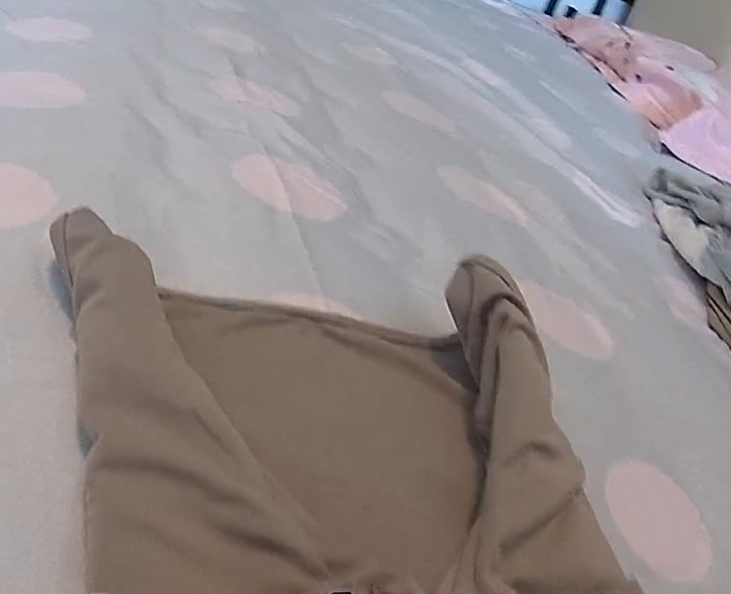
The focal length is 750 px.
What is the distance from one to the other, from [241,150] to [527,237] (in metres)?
0.207

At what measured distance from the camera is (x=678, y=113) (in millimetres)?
1097

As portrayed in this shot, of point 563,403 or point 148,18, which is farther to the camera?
point 148,18

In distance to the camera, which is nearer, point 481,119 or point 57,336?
point 57,336

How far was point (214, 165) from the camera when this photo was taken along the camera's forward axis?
445mm

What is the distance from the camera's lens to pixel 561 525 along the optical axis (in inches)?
10.68

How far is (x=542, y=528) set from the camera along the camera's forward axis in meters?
0.266

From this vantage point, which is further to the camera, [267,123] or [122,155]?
[267,123]

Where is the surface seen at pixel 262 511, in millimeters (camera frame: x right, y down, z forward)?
(-31, 67, 226)

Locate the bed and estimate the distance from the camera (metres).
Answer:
(122, 64), 0.542 metres

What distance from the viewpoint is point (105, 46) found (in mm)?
563

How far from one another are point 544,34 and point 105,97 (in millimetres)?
1102

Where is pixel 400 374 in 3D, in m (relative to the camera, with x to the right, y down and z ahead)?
(0.016, 0.034, 0.338)

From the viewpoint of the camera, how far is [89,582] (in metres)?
0.190

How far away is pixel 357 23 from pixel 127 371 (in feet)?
2.491

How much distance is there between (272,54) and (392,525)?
526 millimetres

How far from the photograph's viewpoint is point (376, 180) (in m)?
0.512

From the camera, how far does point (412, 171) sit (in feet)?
1.803
